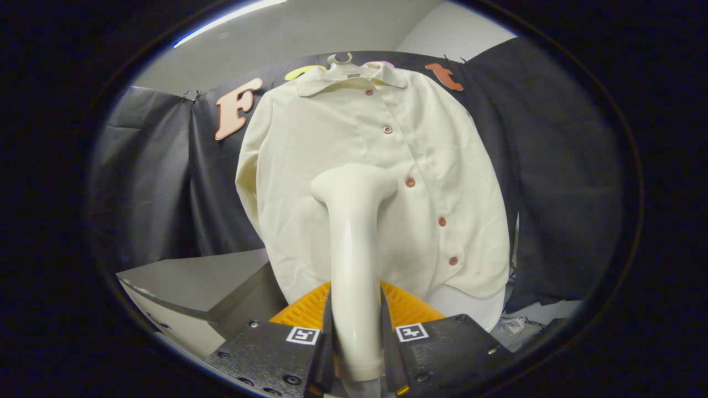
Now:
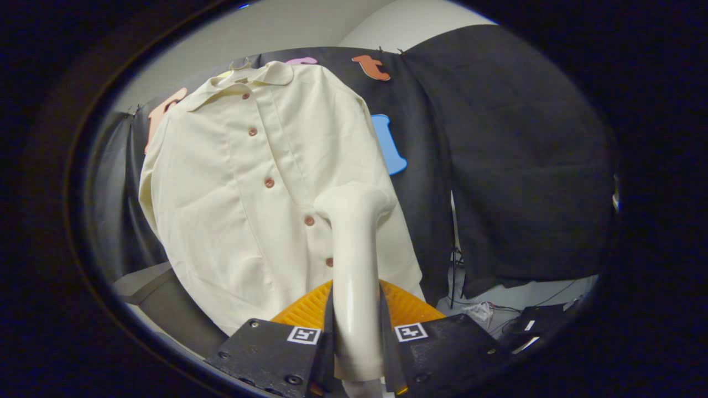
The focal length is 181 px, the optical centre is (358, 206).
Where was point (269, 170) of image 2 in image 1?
[410, 170]
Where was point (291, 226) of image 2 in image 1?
[428, 225]
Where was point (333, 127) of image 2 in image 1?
[455, 138]
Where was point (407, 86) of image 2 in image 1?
[479, 98]
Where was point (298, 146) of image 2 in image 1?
[430, 151]
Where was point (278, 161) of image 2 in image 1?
[417, 162]
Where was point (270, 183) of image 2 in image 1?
[411, 183]
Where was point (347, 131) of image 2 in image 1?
[467, 143]
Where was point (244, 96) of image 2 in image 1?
[367, 92]
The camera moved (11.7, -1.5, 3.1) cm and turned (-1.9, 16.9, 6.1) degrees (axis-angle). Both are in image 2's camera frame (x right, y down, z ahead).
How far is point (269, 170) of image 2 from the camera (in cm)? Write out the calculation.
Match in image 1: (410, 170)
Lens distortion: too large to triangulate
Depth by eye: about 23.0 cm
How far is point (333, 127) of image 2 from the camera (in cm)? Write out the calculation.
Match in image 1: (455, 138)
Lens distortion: too large to triangulate
Depth by eye: about 27.6 cm
